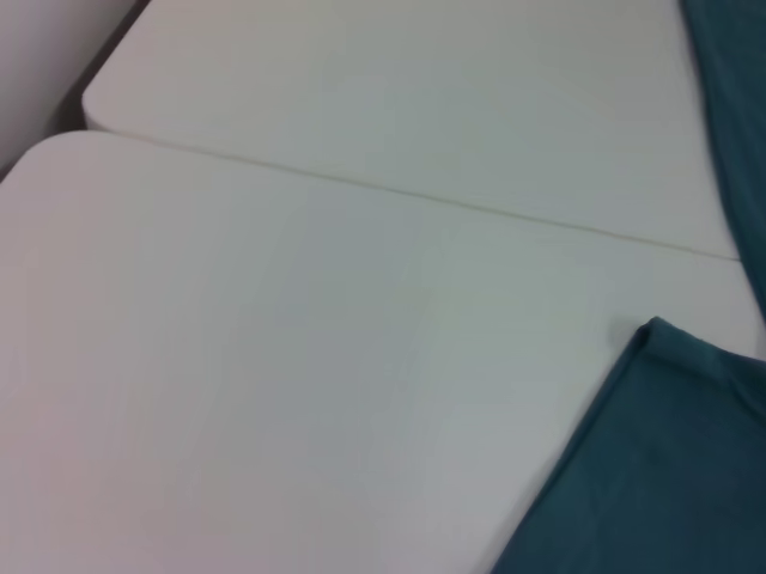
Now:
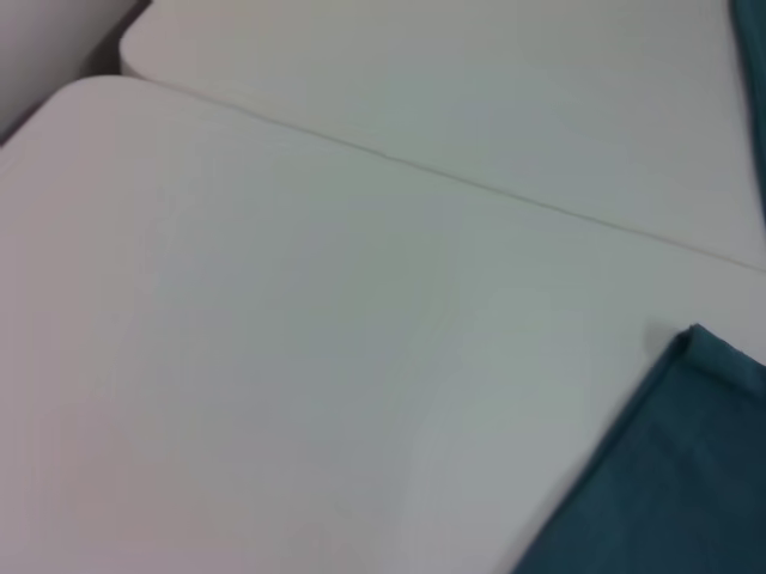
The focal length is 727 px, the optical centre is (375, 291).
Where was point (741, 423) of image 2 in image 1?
[704, 408]
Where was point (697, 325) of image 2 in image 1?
[656, 318]
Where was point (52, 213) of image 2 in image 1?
[30, 272]
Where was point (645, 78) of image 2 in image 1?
[595, 79]
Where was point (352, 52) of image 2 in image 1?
[309, 83]
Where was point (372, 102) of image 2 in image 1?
[331, 131]
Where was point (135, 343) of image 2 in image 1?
[119, 390]
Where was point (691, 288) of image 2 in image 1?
[650, 281]
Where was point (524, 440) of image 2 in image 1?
[497, 445]
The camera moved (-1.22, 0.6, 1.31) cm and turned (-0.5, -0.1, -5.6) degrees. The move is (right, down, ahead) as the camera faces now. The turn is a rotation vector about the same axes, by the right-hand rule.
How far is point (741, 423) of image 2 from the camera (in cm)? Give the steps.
Match in image 1: (704, 408)
Lens distortion: small
Without the rotation = (704, 408) rotated by (0.5, 0.1, 5.6) degrees = (692, 433)
Shift in x = 692 − 741 = -49 px
Pixels from centre = 692 − 375 = 317 px
Depth = (focal length × move right − pixels from centre × move ahead) / shift = (727 × (-1.22) − 317 × 1.31) / (-49) = (-886.94 − 415.27) / (-49) = -1302.21 / (-49) = 26.6 cm
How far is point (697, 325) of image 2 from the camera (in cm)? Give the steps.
Match in image 1: (656, 318)
Lens distortion: small
Without the rotation = (656, 318) rotated by (0.5, 0.1, 5.6) degrees = (654, 339)
Shift in x = 654 − 697 = -43 px
Pixels from centre = 654 − 375 = 279 px
Depth = (focal length × move right − pixels from centre × move ahead) / shift = (727 × (-1.22) − 279 × 1.31) / (-43) = (-886.94 − 365.49) / (-43) = -1252.43 / (-43) = 29.1 cm
